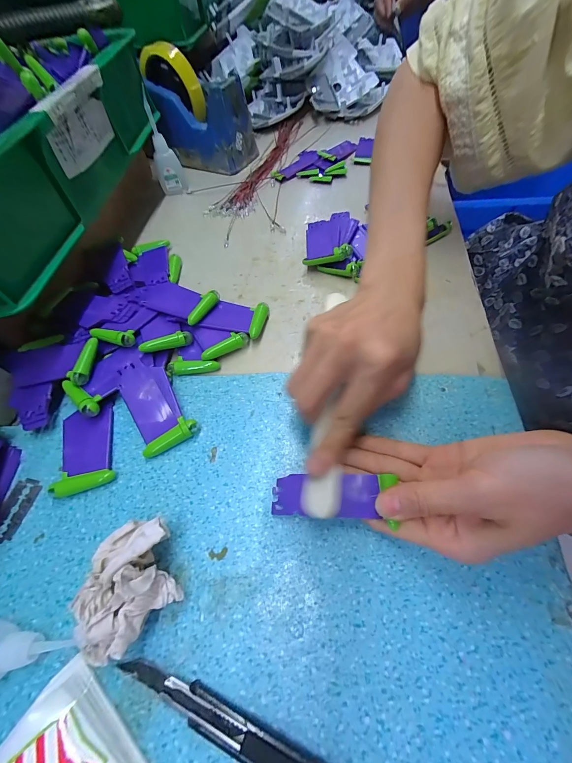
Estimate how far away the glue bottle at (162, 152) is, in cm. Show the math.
Opposite edges: (141, 84), (178, 194)
True size ≈ 15.1 cm
Apparent size = sqrt((178 - 141)^2 + (194 - 84)^2) = 116 px
Focal length ≈ 300 px
Distance = focal length * true size / apparent size = 300 * 15.1 / 116 = 39.1 cm
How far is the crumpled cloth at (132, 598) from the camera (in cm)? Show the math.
Opposite edges: (159, 518), (93, 666)
True size ≈ 9.4 cm
Apparent size = sqrt((159 - 93)^2 + (666 - 518)^2) = 162 px
Distance = focal length * true size / apparent size = 300 * 9.4 / 162 = 17.4 cm
